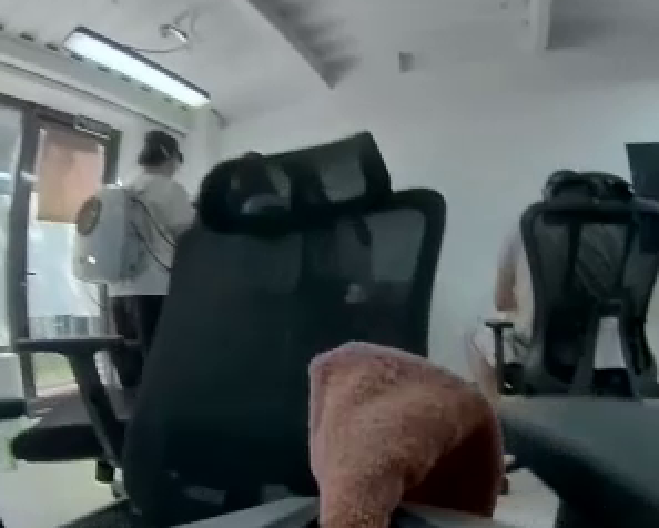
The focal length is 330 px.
I need the actual distance from the cloth near <389, 418> to pixel <347, 94>, not the on-screen one. Give it in m. 3.33
I need the actual distance from pixel <478, 34> to pixel <487, 420>, not the on-screen one. Give it in m. 3.36
I need the actual distance from pixel <65, 256> to pixel <376, 25>, not the on-screen one. Give it in m. 3.29
I need the actual distance from pixel <167, 183> to pixel <92, 123>, not the on-screen one. Give it in m. 2.24
What's the distance to pixel <376, 25> from the camera position (m)? 2.59
When you look at this photo, can you tell me which of the two, the cloth near <389, 418> or pixel <167, 183>, is positioned farther away from the camera that took it? pixel <167, 183>
